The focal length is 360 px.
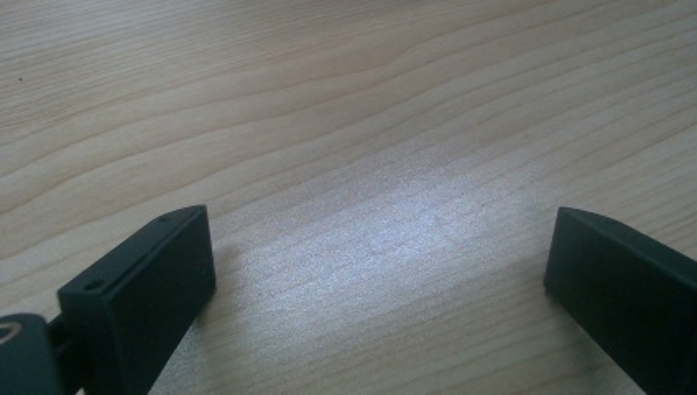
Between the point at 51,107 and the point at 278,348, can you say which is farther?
the point at 51,107

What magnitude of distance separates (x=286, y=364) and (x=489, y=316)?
0.178 feet

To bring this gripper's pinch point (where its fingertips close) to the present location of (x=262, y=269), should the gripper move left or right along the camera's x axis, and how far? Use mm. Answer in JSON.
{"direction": "left", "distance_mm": 34}

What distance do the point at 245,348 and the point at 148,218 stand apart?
5.0cm

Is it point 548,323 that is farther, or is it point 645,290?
point 548,323

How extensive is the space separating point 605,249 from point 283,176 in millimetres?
86

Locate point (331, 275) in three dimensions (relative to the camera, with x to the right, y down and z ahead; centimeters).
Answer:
(-0.5, 2.2, 10.0)

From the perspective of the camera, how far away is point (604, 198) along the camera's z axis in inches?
4.35

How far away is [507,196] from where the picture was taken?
0.111 m

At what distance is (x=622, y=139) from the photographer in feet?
0.396

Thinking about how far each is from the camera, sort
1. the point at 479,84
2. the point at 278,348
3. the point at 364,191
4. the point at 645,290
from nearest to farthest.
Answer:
1. the point at 645,290
2. the point at 278,348
3. the point at 364,191
4. the point at 479,84

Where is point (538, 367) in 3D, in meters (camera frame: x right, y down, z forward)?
(0.048, 0.043, 0.089)

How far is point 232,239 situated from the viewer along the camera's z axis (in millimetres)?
104

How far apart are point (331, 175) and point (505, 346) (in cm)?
6.9

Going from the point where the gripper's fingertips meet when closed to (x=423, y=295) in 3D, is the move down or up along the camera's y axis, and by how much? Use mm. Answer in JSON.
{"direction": "down", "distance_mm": 19}

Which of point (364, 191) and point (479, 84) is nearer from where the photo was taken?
point (364, 191)

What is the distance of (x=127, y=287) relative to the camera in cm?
5.6

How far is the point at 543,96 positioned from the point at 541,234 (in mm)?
55

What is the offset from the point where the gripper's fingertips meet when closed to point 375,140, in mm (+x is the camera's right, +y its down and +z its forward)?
(0, -27, 7)

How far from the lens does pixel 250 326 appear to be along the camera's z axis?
93 mm

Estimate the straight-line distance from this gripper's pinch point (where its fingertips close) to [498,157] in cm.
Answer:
4.5

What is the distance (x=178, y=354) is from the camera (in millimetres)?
90

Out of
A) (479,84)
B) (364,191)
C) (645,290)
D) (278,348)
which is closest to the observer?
(645,290)

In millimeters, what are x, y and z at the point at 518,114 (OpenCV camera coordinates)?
(60, -29, 125)

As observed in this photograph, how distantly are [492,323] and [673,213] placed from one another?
0.069m

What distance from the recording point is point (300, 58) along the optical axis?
138 millimetres

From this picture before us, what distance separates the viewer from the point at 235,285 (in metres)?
0.098
